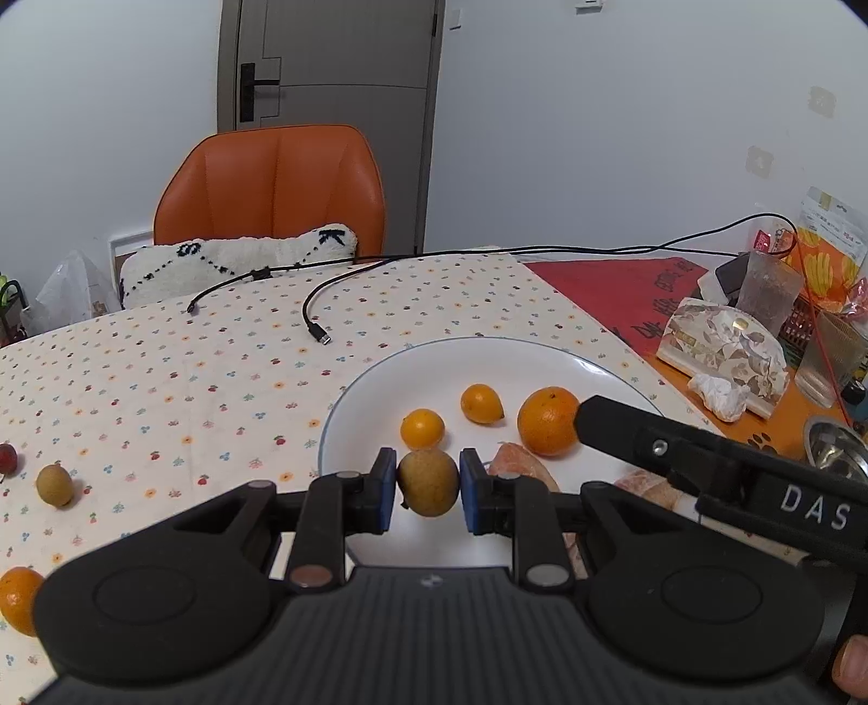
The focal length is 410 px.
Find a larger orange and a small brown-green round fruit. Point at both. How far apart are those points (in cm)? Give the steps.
Larger orange: pixel (548, 421), depth ~ 22.1 cm
Small brown-green round fruit: pixel (427, 481), depth ~ 13.2 cm
Gap across the image ~ 6.8 cm
Depth gap = 22.1 - 13.2 = 8.9 cm
Straight-line distance = sqrt(gap across the image**2 + depth gap**2) = sqrt(6.8**2 + 8.9**2) = 11.2 cm
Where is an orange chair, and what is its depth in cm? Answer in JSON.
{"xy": [272, 185], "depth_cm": 70.5}
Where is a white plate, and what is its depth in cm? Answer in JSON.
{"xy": [369, 391], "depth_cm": 23.0}
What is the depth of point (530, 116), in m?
1.011
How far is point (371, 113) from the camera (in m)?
1.377
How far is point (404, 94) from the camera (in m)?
1.378
